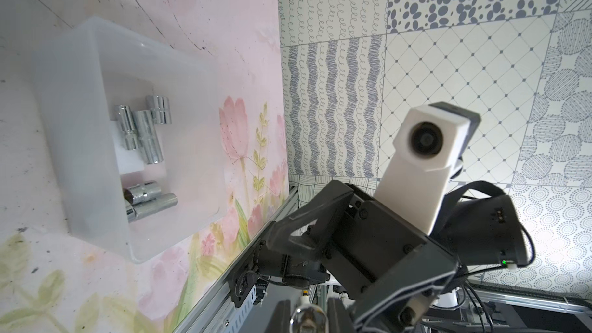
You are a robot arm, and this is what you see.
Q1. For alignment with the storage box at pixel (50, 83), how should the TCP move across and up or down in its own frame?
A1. It needs 0.172 m to the left and 0.081 m up.

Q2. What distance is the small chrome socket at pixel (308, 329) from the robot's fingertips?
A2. About 0.021 m straight-line.

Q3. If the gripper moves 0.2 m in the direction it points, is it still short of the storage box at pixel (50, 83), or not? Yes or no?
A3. No

